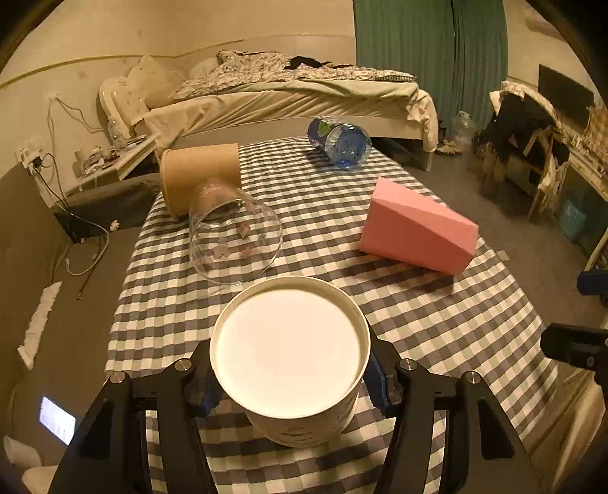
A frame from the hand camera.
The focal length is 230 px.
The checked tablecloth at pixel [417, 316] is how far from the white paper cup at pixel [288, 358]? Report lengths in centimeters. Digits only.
12.9
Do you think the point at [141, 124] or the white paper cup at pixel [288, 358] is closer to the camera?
white paper cup at pixel [288, 358]
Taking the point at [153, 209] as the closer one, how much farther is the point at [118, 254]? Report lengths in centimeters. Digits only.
25.7
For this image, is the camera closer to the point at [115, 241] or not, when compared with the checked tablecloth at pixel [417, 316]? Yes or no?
no
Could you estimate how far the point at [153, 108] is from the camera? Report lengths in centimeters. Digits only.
115.7
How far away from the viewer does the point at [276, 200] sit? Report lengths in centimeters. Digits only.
27.6
